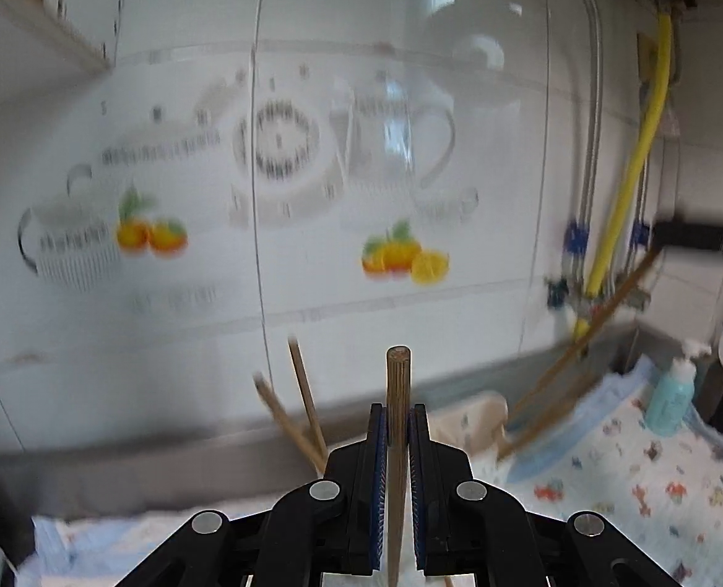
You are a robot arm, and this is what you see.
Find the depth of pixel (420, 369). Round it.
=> Around 0.44 m.
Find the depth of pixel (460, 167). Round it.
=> It's 0.37 m away.
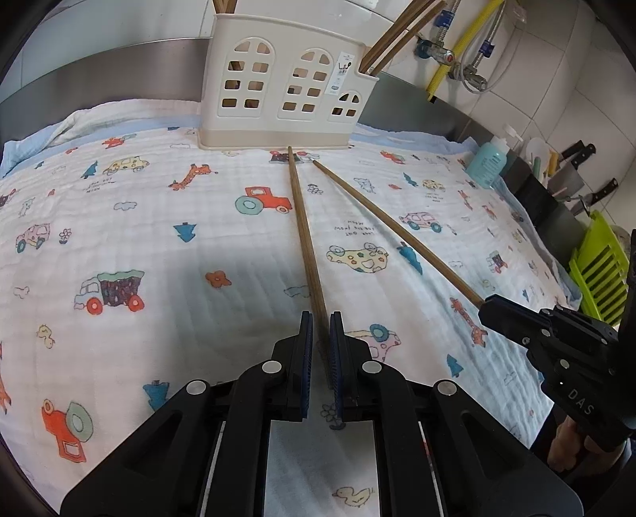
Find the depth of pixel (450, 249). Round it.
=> Around 0.23 m.
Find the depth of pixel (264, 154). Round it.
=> It's 0.24 m away.
